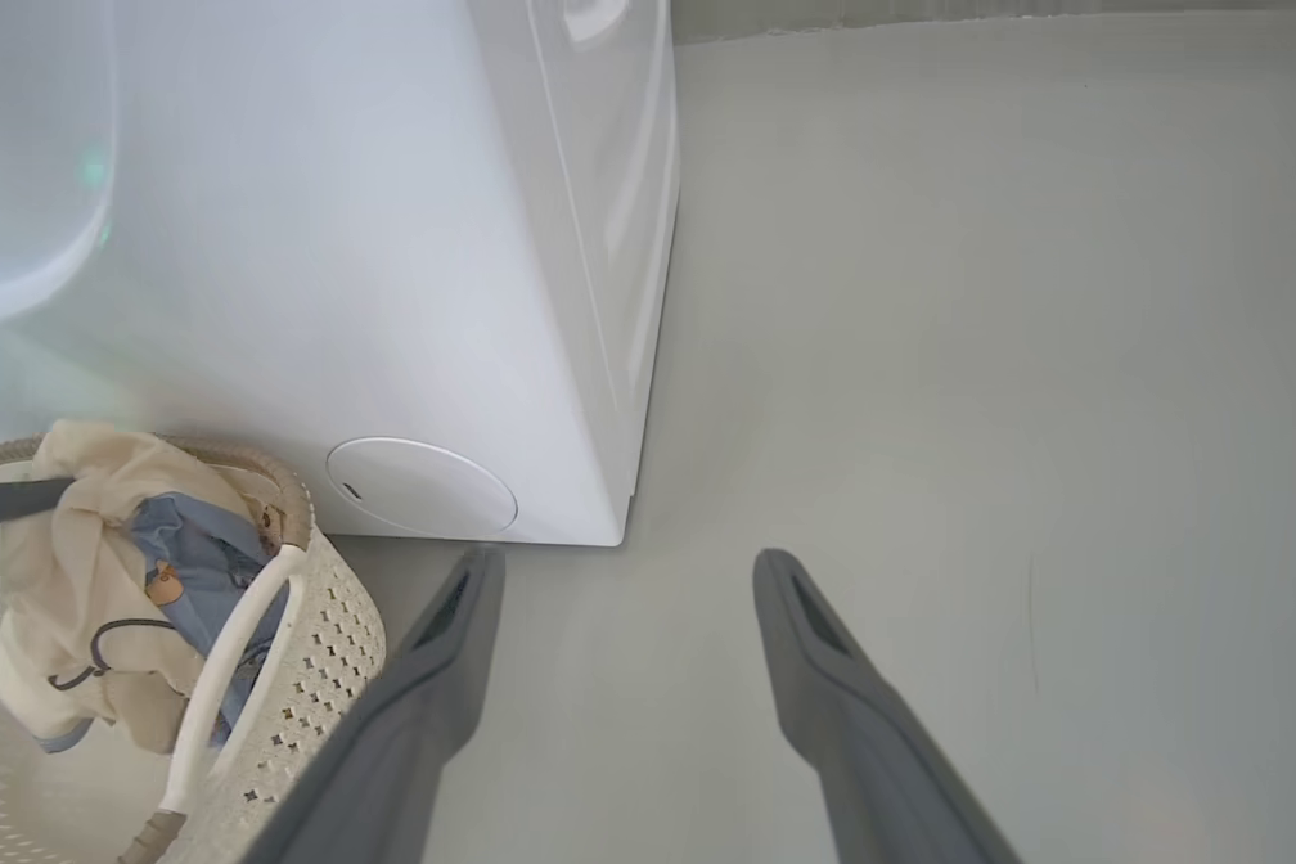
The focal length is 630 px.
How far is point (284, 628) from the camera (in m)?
0.269
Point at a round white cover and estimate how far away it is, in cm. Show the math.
Position in the image: (422, 485)
Endpoints: (326, 460), (512, 521)
Apparent size = sqrt((512 - 326)^2 + (521 - 460)^2) = 196 px
True size: about 10.7 cm
Distance from the camera = focal length * true size / apparent size = 630 * 10.7 / 196 = 34.4 cm
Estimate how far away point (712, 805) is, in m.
0.311
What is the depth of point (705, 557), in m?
0.390
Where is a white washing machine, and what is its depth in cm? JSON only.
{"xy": [364, 259], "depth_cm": 21.9}
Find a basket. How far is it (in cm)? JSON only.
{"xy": [327, 644], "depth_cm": 30.6}
